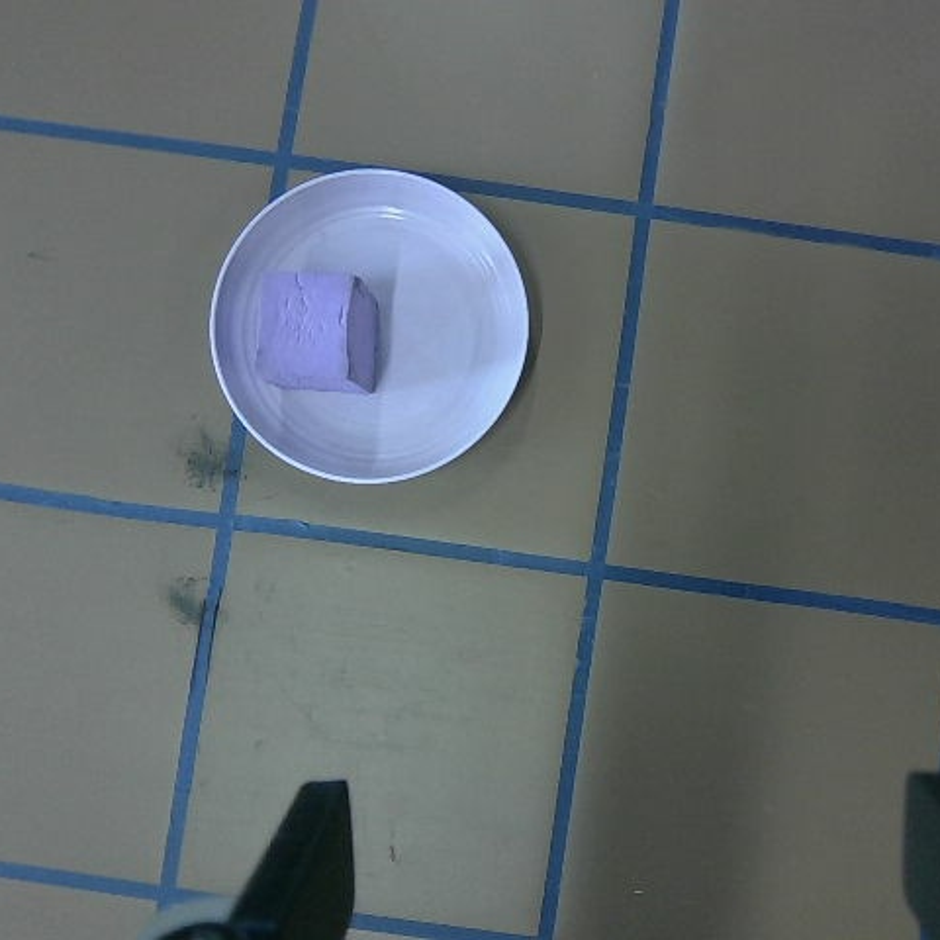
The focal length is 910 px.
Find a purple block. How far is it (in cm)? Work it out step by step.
Pixel: (320, 318)
Opposite edges: (258, 327), (376, 334)
Span in pixels = √((376 - 258)² + (334 - 327)²) = 118 px
Actual span ≈ 7.1 cm
Depth = focal length × actual span / span in pixels = 910 × 7.1 / 118 = 54.8 cm
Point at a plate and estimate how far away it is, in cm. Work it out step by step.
Pixel: (441, 275)
Opposite edges: (210, 326), (527, 326)
Span in pixels = 527 - 210 = 317 px
Actual span ≈ 19.9 cm
Depth = focal length × actual span / span in pixels = 910 × 19.9 / 317 = 57.1 cm
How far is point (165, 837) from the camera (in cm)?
57.2
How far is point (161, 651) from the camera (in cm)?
57.9
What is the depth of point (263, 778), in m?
0.575
